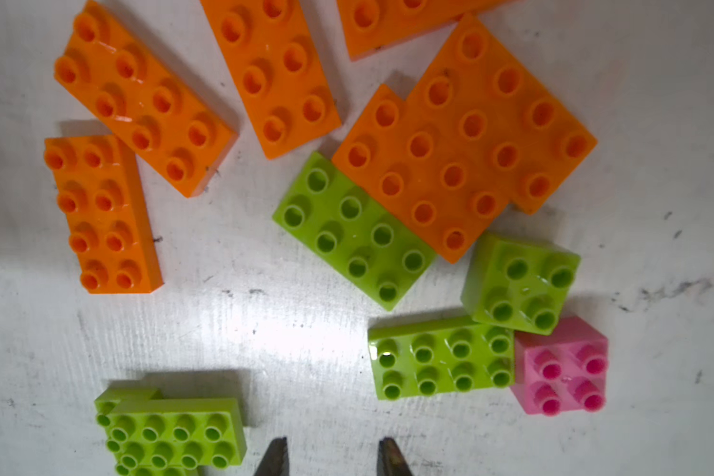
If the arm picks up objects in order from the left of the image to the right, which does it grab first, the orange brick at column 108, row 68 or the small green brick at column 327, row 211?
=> The orange brick.
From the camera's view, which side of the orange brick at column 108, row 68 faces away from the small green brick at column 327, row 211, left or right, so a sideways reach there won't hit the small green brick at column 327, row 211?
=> Left.
